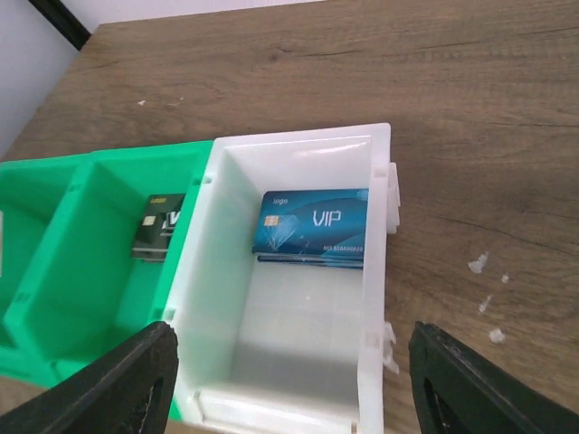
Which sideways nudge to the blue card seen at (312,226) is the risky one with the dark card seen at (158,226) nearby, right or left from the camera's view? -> left
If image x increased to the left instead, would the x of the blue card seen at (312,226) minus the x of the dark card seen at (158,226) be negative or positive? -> negative
